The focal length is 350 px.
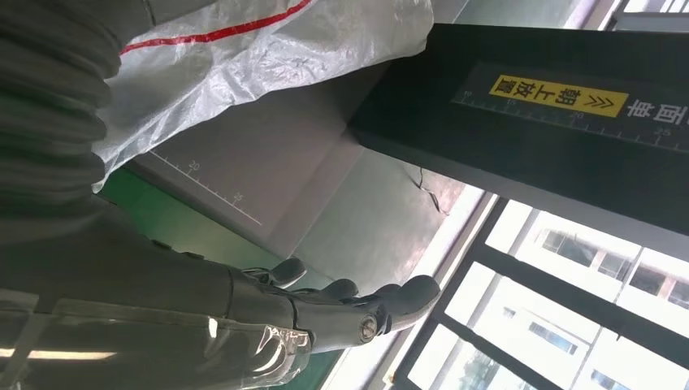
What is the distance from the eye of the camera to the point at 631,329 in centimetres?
226.1
